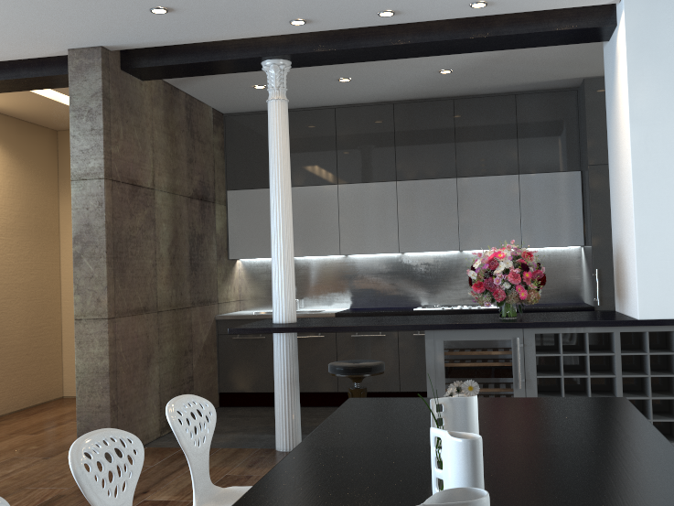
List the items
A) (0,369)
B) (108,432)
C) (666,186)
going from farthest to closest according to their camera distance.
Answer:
(0,369), (666,186), (108,432)

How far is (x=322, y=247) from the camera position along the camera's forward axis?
8264 mm

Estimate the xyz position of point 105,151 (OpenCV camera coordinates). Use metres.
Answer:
(-1.68, -0.74, 5.85)

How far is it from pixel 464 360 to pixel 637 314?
113 centimetres

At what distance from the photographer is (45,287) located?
876 centimetres

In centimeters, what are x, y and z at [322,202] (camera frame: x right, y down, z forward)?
(-15, -51, 827)

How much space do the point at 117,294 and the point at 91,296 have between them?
0.20 metres

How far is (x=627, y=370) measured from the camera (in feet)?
17.8

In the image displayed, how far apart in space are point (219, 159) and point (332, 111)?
1258mm

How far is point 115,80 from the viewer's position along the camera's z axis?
238 inches

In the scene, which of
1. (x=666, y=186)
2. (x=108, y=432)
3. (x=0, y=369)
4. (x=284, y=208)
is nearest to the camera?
(x=108, y=432)

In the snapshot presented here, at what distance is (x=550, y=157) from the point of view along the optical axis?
784 centimetres

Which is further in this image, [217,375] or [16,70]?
[217,375]

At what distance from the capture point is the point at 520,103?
25.9 ft

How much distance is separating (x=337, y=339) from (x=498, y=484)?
566 centimetres

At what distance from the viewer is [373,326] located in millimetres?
5446

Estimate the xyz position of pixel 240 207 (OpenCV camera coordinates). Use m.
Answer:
(-1.01, -0.48, 8.43)

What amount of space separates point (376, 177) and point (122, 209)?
115 inches

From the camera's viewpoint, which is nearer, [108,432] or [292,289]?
[108,432]

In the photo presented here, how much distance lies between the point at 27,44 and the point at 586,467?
496 cm

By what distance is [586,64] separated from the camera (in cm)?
693

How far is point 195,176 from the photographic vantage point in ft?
25.0

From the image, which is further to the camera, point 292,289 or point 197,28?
point 292,289
